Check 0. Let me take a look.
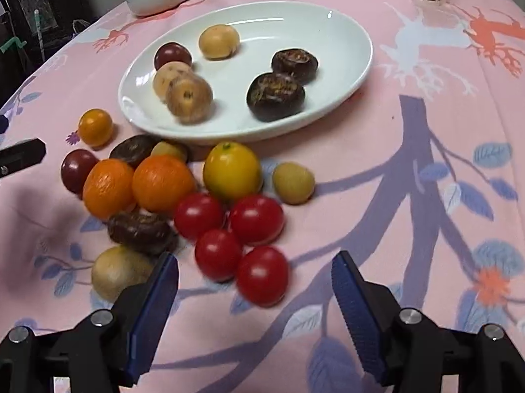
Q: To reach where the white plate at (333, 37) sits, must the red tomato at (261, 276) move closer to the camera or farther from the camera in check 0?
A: Farther
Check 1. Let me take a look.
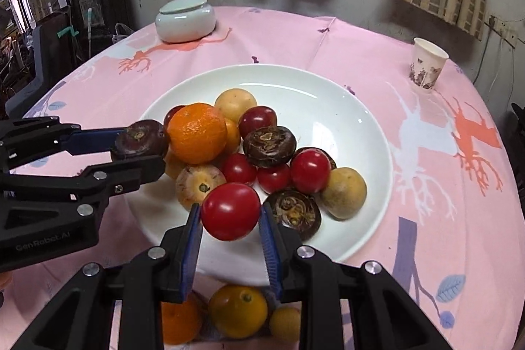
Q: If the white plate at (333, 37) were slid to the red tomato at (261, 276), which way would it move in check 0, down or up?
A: Down
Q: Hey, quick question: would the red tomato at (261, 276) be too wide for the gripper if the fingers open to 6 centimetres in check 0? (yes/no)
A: No
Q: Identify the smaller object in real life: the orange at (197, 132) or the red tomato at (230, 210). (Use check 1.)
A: The red tomato
